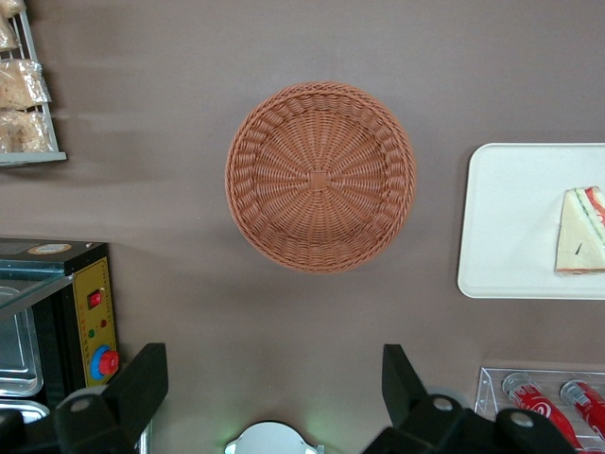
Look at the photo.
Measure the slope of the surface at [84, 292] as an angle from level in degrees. 89
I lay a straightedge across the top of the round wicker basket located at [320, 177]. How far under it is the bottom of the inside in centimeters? 4.7
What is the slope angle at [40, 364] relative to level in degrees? 26
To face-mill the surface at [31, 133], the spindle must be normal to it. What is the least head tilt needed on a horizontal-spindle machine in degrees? 84
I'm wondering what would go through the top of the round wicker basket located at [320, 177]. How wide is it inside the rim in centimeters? 27.6
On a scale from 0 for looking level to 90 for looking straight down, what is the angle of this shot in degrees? 77
